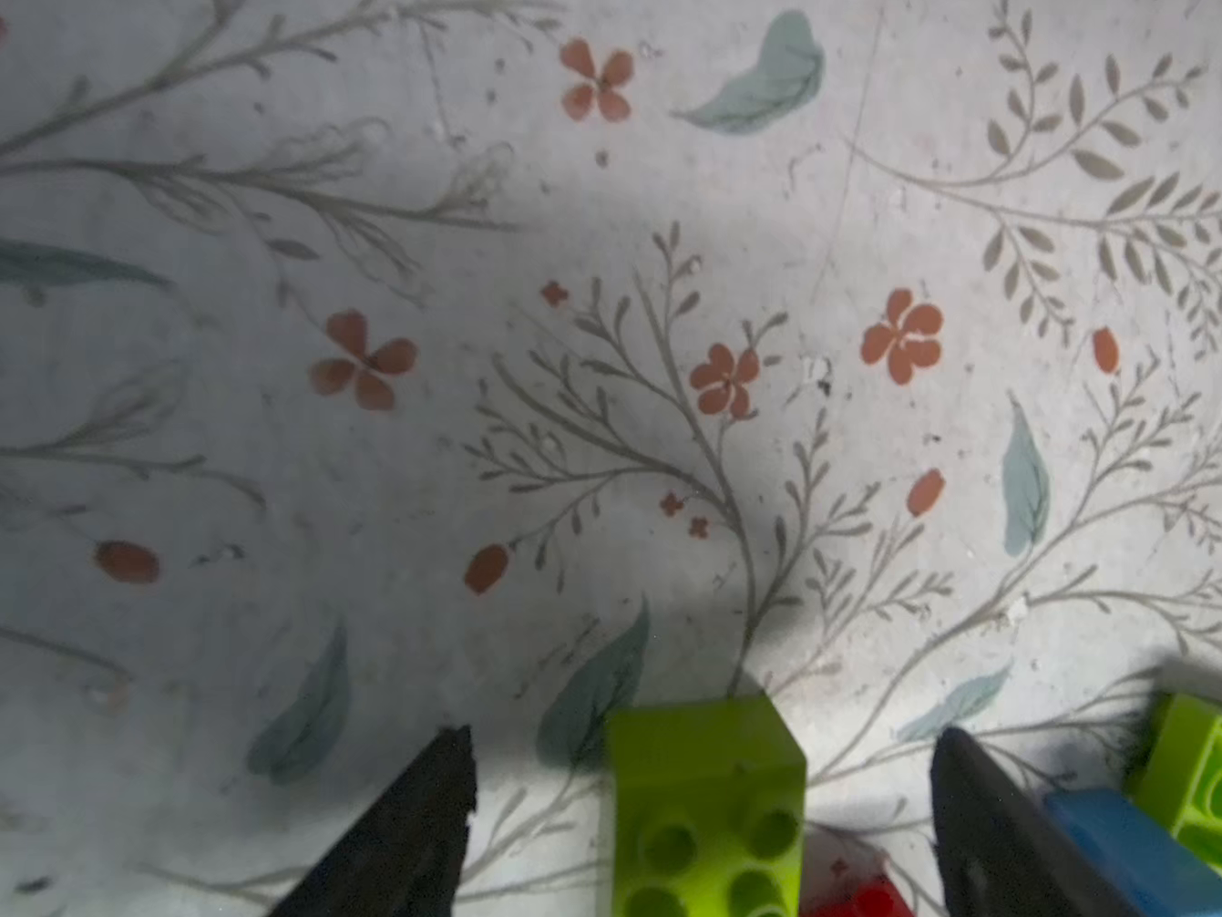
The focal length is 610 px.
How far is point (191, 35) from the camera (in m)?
0.083
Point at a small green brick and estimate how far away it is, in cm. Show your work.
Position in the image: (703, 824)
Edge pixels: (614, 829), (803, 829)
Apparent size = 803 − 614 = 189 px
Real size ≈ 3.1 cm
Distance = focal length × real size ÷ apparent size = 610 × 3.1 ÷ 189 = 10.0 cm
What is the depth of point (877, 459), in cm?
11.8
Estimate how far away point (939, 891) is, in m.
0.134
